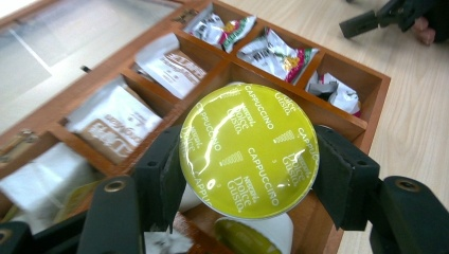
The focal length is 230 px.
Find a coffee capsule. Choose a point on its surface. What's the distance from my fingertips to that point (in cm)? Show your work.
Where the fingertips would meet: at (244, 142), depth ≈ 11.4 cm
Coffee capsule: at (249, 151), depth ≈ 8.4 cm
Forward = object depth - fingertip depth = 8.4 - 11.4 = -3.0 cm
Right of the fingertips ≈ -0.1 cm
Down from the fingertips ≈ 0.2 cm
Distance = √(forward² + right² + down²) = √((-3.0)² + (-0.1)² + 0.2²) = 3.0 cm
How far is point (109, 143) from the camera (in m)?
0.162
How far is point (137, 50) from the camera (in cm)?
19.6
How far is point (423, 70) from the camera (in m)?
0.287
